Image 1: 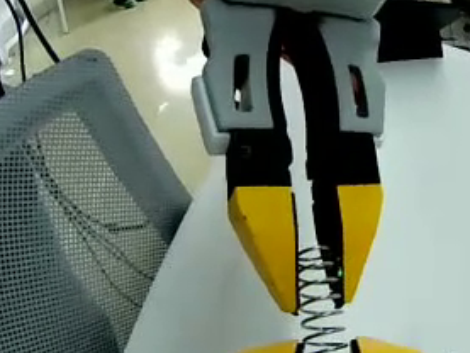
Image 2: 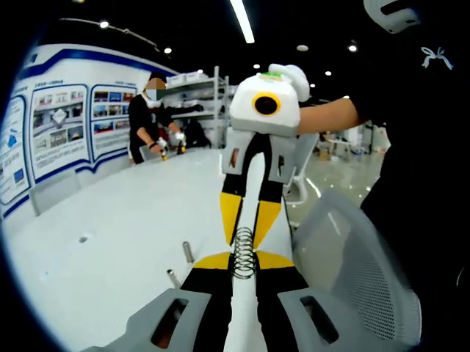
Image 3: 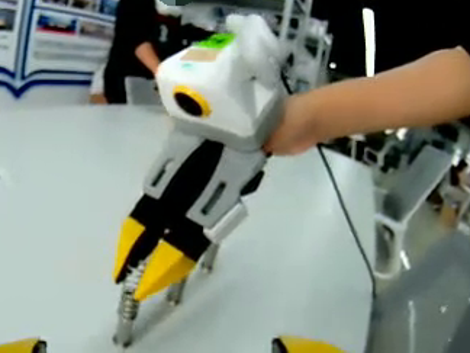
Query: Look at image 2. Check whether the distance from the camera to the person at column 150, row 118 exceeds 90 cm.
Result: yep
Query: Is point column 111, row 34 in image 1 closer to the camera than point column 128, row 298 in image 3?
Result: nope
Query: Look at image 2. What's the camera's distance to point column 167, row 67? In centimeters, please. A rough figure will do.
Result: 247 cm
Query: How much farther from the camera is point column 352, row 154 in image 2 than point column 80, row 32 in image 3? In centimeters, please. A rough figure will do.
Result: 232 cm
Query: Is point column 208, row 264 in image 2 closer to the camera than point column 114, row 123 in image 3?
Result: yep
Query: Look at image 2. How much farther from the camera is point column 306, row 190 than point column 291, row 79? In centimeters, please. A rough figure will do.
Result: 99 cm
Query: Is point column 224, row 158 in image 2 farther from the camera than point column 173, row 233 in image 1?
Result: nope
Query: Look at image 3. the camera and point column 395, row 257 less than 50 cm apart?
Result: nope
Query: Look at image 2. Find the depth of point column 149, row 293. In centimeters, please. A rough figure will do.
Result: 20 cm
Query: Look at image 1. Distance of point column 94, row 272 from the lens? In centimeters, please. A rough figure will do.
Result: 28 cm
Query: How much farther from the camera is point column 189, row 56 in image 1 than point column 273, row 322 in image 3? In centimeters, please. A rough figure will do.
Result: 184 cm
